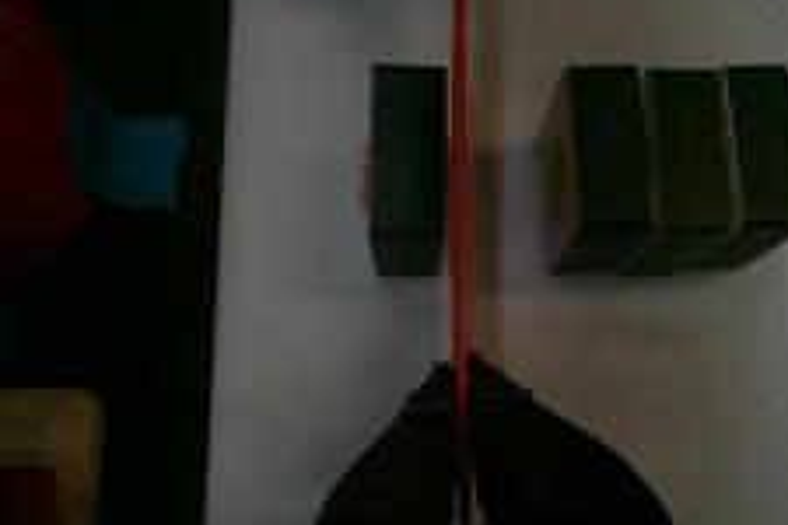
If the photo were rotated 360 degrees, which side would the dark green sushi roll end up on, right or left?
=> Right
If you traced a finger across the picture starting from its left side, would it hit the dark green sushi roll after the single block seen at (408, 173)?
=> Yes
